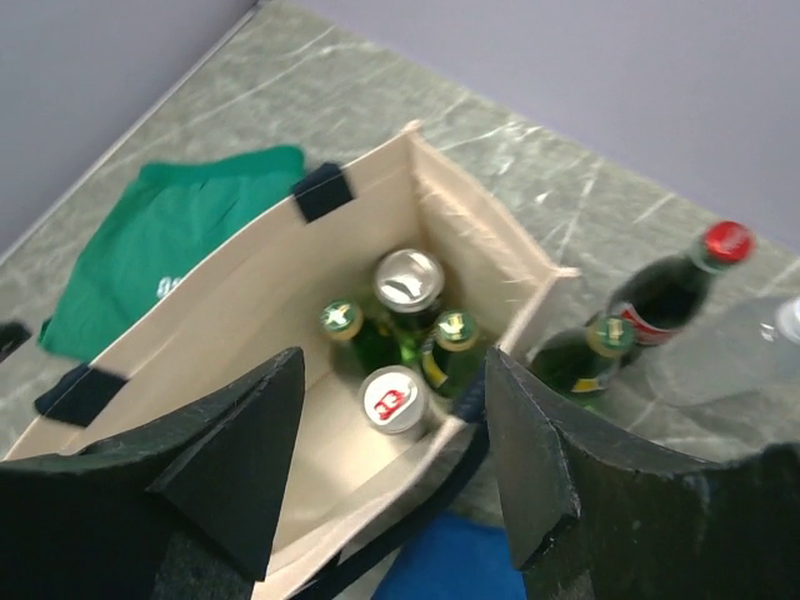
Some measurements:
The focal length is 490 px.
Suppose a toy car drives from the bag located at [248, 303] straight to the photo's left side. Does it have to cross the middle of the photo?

no

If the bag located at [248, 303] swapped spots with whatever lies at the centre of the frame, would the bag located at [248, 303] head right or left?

right

